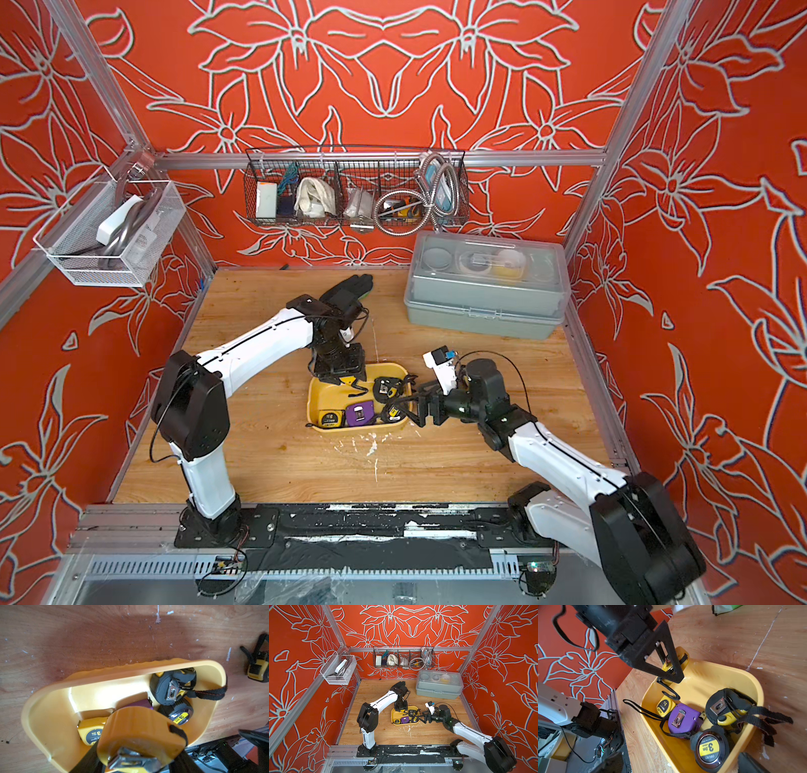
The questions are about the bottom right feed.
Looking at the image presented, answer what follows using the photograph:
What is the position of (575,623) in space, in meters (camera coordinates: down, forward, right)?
(-0.266, 0.554, -0.419)

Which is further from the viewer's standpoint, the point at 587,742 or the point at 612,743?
the point at 587,742

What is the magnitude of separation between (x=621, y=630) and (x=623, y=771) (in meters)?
0.339

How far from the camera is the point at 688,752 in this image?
0.204 m

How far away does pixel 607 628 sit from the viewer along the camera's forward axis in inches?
6.06

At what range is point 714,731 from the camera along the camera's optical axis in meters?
0.171

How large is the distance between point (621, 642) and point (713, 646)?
263 mm

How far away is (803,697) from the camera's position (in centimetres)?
15.1

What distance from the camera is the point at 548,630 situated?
52.8cm

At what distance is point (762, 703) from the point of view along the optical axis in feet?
0.413

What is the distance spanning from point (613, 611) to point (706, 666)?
163 millimetres

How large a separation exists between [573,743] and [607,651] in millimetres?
500

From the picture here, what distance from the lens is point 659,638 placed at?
0.154 meters

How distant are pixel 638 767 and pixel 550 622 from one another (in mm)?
634

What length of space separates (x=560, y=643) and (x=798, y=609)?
0.808 meters

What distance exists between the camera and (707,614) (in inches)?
17.30

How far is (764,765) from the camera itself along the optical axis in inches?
5.75

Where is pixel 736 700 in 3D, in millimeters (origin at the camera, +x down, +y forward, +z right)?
(16, 176, 101)

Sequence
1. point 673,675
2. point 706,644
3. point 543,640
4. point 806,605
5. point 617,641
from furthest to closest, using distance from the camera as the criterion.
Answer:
point 543,640 > point 706,644 > point 806,605 > point 673,675 > point 617,641

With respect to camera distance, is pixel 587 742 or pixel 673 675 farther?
pixel 587 742

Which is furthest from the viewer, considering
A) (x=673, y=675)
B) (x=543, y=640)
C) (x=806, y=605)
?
(x=543, y=640)

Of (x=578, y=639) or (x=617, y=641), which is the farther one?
(x=578, y=639)

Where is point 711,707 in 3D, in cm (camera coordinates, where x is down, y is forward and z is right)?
(2.9, 19.7, 6.7)
